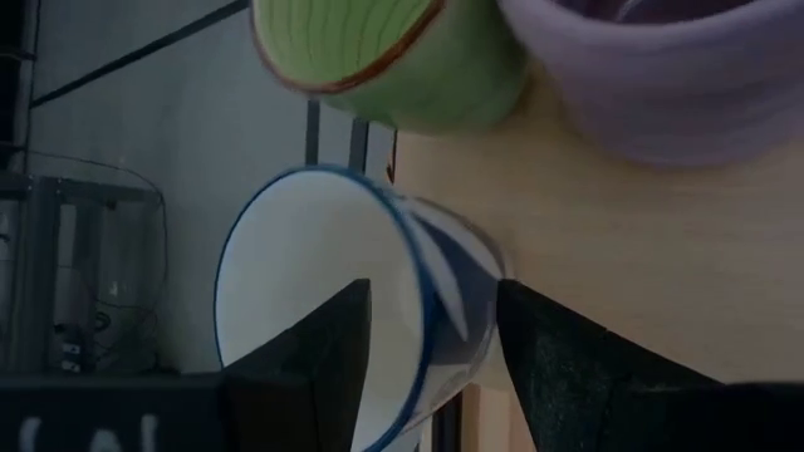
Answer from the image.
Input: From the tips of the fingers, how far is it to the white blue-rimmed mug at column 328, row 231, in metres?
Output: 0.048 metres
